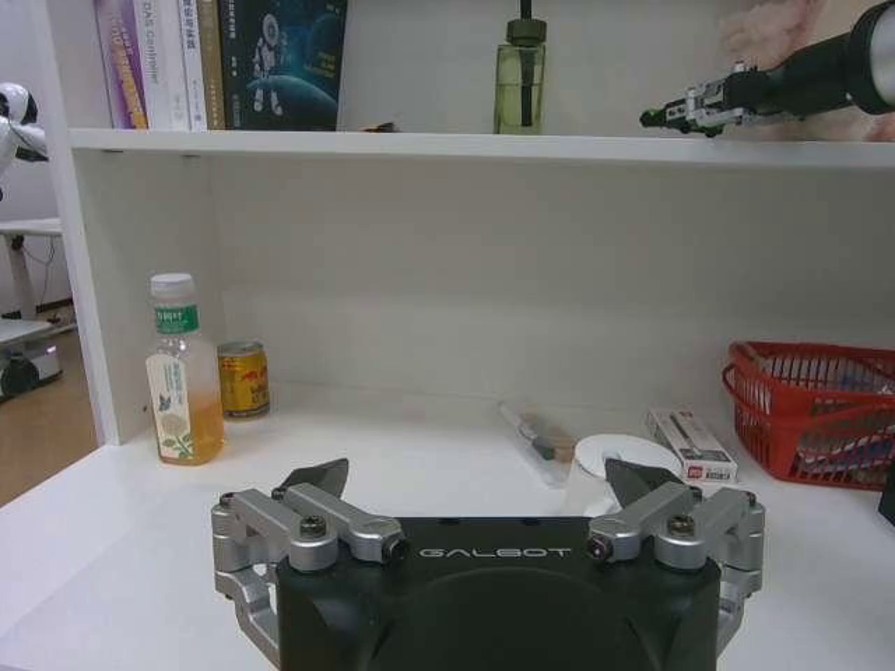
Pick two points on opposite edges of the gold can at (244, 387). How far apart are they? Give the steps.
Physical span ≈ 9.7 cm
Endpoints: (240, 341), (247, 416)
Span in the image = √((247 − 240)² + (416 − 341)²) = 75 px
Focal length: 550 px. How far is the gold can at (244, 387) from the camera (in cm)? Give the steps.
Distance from the camera = focal length × physical span ÷ span in the image = 550 × 9.7 ÷ 75 = 71.1 cm
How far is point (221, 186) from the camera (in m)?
0.772
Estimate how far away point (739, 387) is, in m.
0.661
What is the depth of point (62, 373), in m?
2.852
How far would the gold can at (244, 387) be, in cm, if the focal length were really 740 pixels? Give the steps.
Distance from the camera = focal length × physical span ÷ span in the image = 740 × 9.7 ÷ 75 = 95.7 cm
